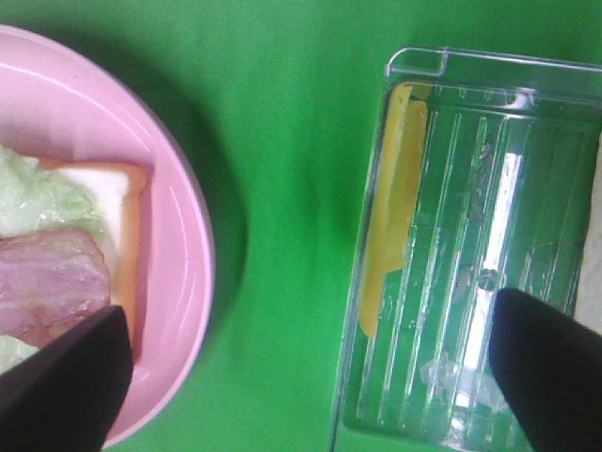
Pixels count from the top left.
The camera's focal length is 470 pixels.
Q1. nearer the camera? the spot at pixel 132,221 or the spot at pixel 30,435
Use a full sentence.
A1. Between the spot at pixel 132,221 and the spot at pixel 30,435, the one closer to the camera is the spot at pixel 30,435.

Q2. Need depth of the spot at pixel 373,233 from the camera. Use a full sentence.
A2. The spot at pixel 373,233 lies at roughly 17 cm from the camera.

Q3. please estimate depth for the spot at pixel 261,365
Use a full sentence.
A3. The spot at pixel 261,365 is at a depth of 25 cm.

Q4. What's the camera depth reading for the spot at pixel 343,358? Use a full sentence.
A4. The estimated depth of the spot at pixel 343,358 from the camera is 25 cm.

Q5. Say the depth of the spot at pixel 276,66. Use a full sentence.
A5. Looking through the camera, the spot at pixel 276,66 is about 22 cm away.

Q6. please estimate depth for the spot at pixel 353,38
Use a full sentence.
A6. The image puts the spot at pixel 353,38 at a depth of 22 cm.

